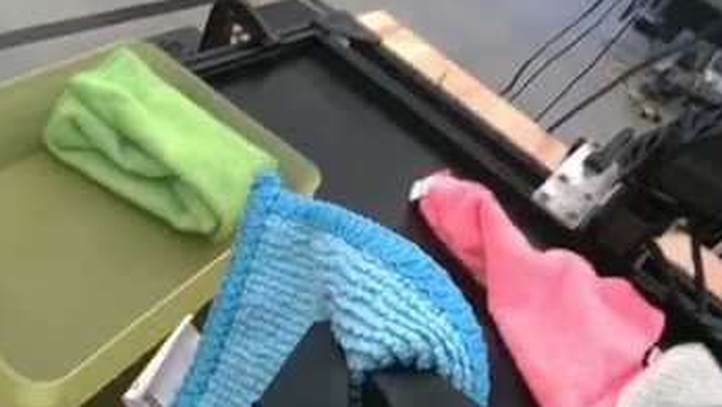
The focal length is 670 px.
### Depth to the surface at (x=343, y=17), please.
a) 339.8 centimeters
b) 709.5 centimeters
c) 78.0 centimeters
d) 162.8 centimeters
c

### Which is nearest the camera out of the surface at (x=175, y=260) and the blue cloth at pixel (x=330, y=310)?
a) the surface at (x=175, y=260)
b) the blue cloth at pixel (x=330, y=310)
b

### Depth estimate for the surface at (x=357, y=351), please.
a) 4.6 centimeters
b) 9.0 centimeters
b

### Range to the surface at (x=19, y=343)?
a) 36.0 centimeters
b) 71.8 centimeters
a

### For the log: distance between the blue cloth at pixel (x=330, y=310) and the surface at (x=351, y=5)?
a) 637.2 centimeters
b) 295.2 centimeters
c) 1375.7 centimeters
b

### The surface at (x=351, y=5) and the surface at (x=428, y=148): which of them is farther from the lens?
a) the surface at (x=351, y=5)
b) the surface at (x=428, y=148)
a

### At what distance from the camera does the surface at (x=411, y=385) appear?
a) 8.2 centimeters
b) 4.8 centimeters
a

